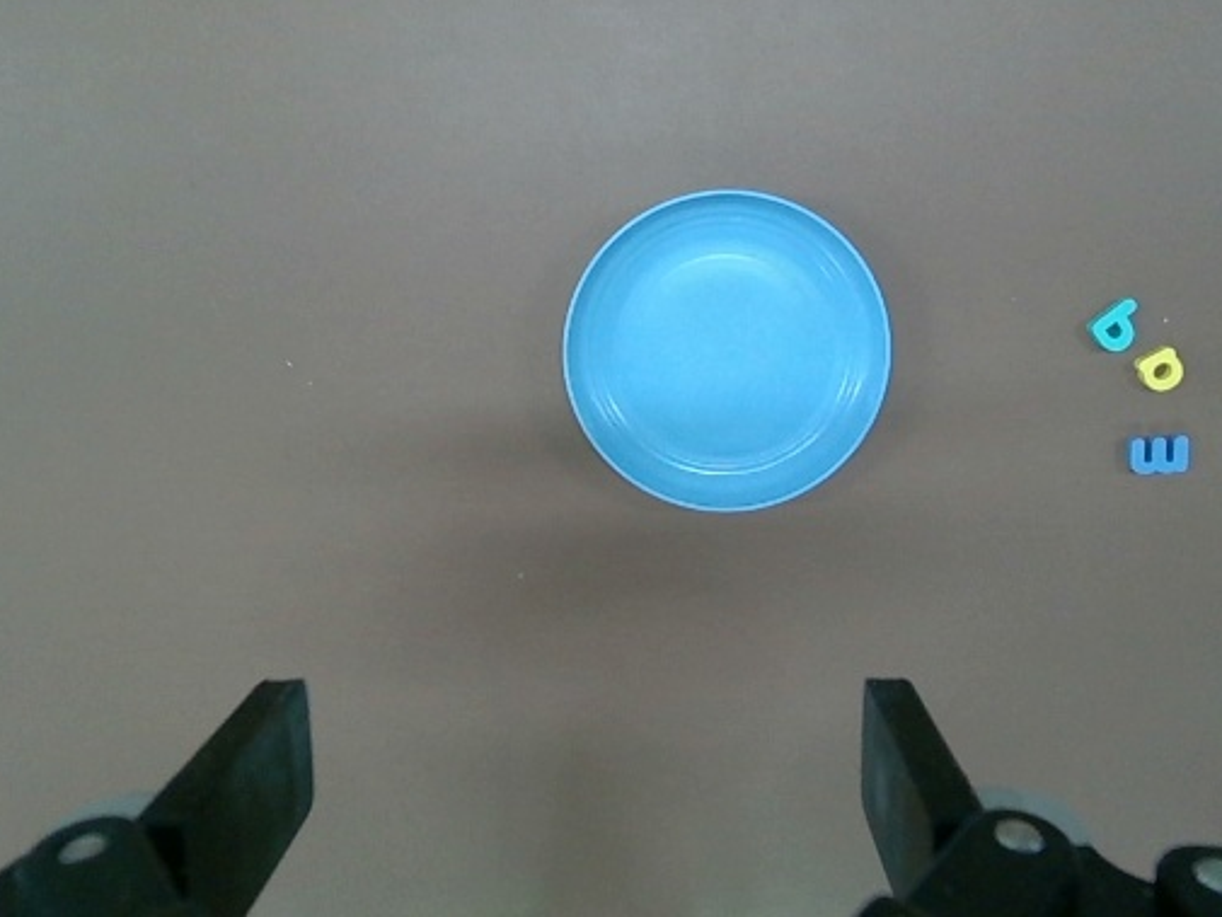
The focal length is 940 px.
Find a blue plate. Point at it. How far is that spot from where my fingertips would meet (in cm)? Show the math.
Where the fingertips would meet: at (589, 701), depth ≈ 16.4 cm
Blue plate: at (724, 323), depth ≈ 58.4 cm
Ahead = object depth - fingertip depth = 58.4 - 16.4 = 42.0 cm
Right of the fingertips ≈ 5.7 cm
Down from the fingertips ≈ -7.7 cm
Distance = sqrt(ahead^2 + right^2 + down^2) = sqrt(42.0^2 + 5.7^2 + (-7.7)^2) = 43.1 cm
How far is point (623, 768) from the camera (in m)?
0.64
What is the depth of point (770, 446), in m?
0.59
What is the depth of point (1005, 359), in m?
0.59
